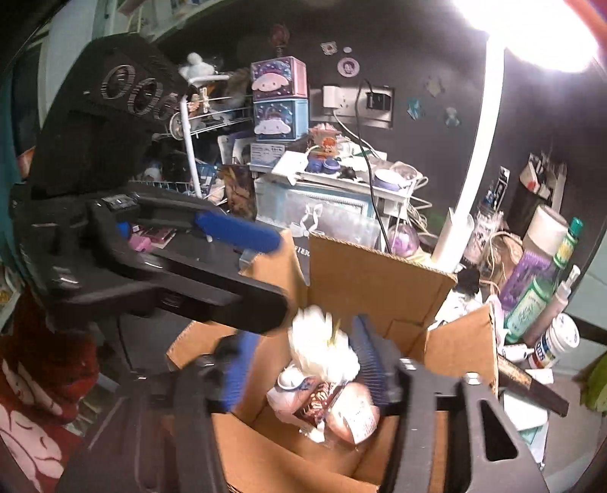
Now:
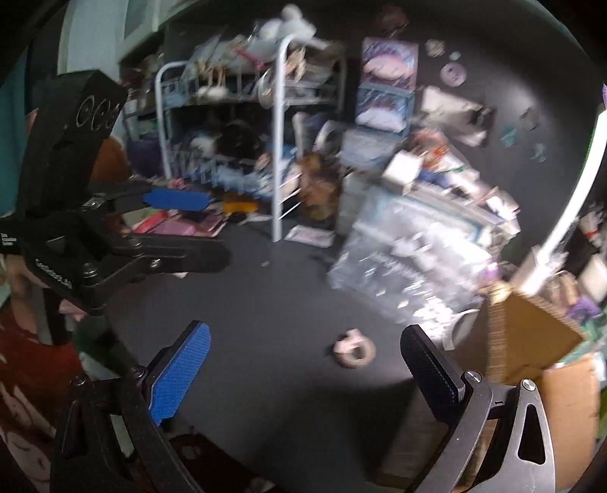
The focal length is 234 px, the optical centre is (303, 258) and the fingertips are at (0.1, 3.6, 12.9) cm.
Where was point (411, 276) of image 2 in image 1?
[306, 253]
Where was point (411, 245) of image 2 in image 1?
[303, 226]
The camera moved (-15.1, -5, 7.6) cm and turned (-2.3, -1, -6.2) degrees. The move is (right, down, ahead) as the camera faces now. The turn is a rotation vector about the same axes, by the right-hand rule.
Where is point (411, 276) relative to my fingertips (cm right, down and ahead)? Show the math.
In image 1: (306, 253)
Lens distortion: too large to triangulate
Estimated depth ≈ 33.0 cm
Right of the camera ≈ 16.5 cm
Down from the camera ≈ 2.7 cm
From the fingertips = (right, down, depth) - fingertips = (16.5, 2.7, 33.0) - (0.1, 3.6, 12.9) = (16.4, -0.9, 20.1) cm
Between the fingers? no
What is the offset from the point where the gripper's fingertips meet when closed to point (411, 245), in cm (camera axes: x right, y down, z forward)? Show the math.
In image 1: (303, 226)
Lens distortion: too large to triangulate
Estimated depth ≈ 32.9 cm
Right of the camera ≈ 16.6 cm
Down from the camera ≈ -2.0 cm
From the fingertips = (right, down, depth) - fingertips = (16.6, -2.0, 32.9) - (0.1, 3.6, 12.9) = (16.5, -5.6, 20.0) cm
Between the fingers? no
